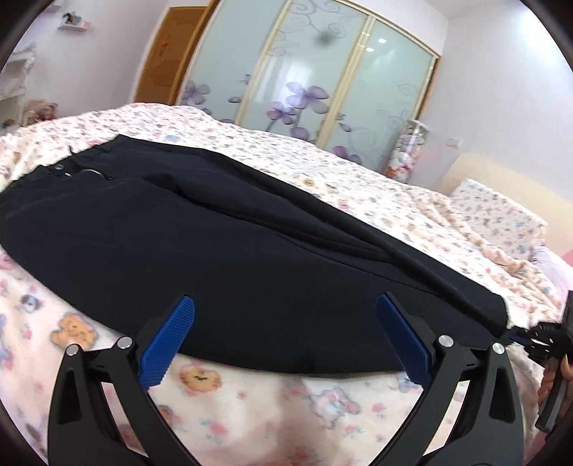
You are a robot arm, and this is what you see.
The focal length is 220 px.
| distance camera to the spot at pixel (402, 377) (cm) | 14.2 |
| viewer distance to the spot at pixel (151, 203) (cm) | 20.5 |
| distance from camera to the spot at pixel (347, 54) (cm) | 160.6 |
